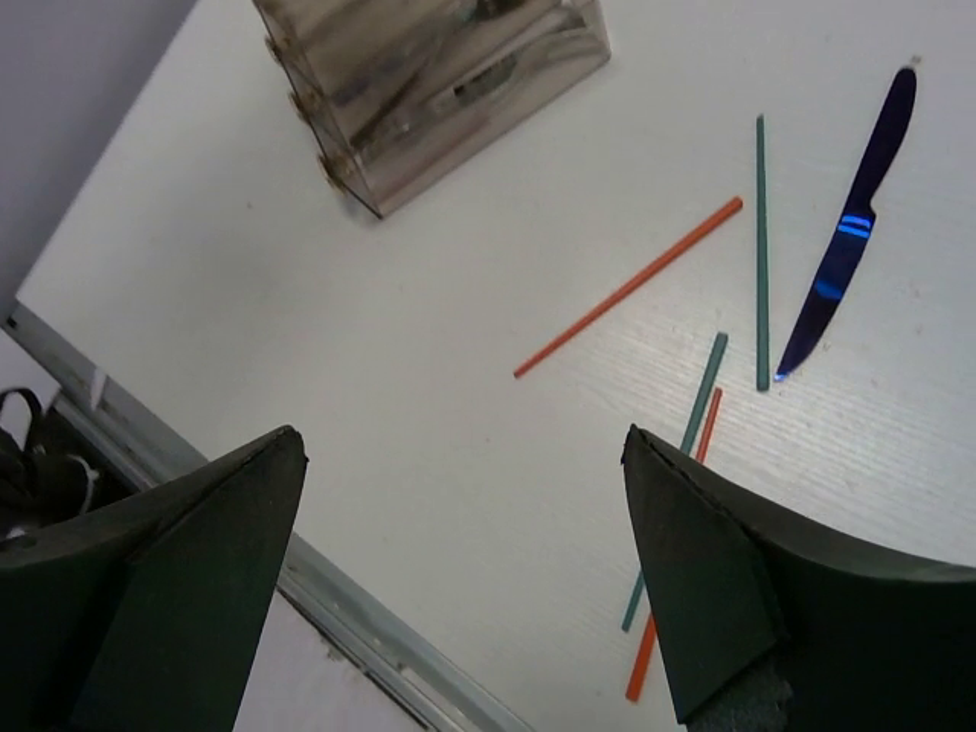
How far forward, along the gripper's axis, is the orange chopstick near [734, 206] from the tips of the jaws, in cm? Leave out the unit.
24.9

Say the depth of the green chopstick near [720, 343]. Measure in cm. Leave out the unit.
36.8

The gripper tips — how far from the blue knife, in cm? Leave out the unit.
32.9

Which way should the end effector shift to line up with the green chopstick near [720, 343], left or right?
right

